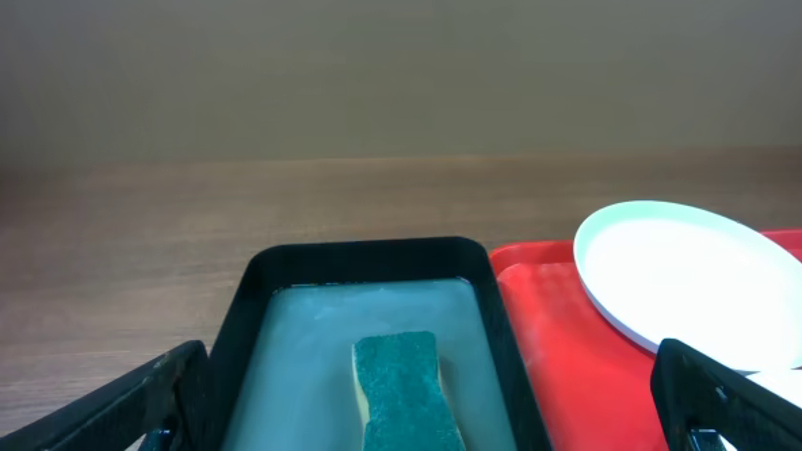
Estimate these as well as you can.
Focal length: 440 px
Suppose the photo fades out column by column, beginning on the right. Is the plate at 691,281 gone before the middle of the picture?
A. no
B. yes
B. yes

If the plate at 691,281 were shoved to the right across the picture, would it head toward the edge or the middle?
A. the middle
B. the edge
B. the edge

